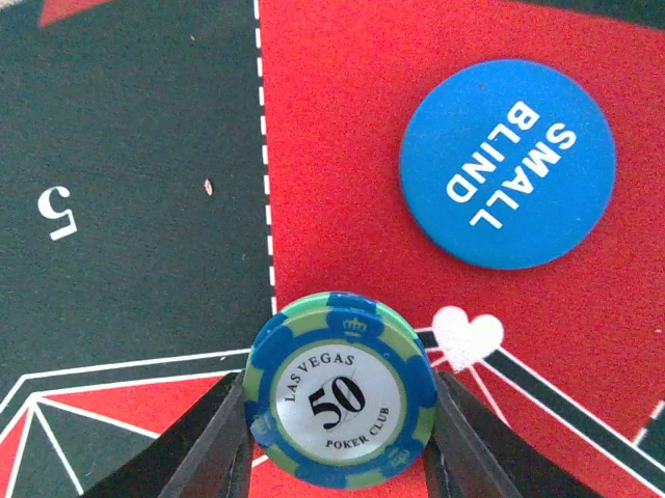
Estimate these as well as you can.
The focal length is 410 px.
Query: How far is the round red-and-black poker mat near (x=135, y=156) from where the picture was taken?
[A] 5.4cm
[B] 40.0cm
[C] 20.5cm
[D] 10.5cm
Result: [D] 10.5cm
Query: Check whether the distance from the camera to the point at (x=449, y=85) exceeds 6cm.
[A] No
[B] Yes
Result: [B] Yes
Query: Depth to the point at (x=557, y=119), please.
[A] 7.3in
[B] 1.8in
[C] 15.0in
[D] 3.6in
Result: [D] 3.6in
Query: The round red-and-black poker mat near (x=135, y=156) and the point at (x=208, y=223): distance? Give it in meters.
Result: 0.027m
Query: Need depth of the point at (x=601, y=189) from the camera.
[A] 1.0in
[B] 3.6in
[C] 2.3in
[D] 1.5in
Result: [B] 3.6in
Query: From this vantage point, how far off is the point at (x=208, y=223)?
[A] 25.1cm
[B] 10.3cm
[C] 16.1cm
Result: [B] 10.3cm
